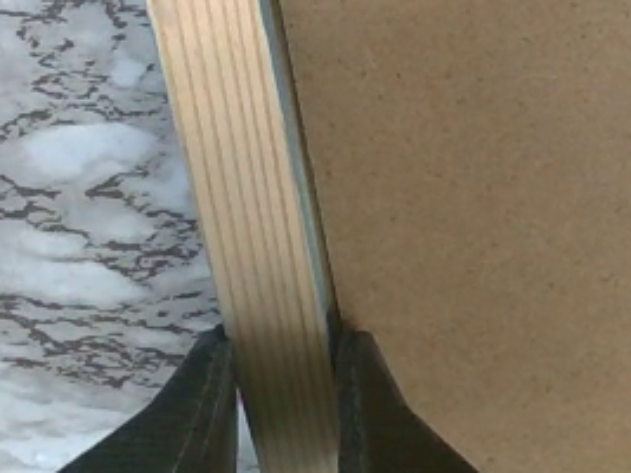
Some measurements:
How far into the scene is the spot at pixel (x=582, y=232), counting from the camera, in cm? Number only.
15.6
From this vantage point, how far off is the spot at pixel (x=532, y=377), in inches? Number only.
6.6
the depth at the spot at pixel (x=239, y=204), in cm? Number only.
14.2
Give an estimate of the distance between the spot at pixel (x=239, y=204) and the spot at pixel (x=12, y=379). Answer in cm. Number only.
5.6
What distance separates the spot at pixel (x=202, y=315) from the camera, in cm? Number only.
16.0
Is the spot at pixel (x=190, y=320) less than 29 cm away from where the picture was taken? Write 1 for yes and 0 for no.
1
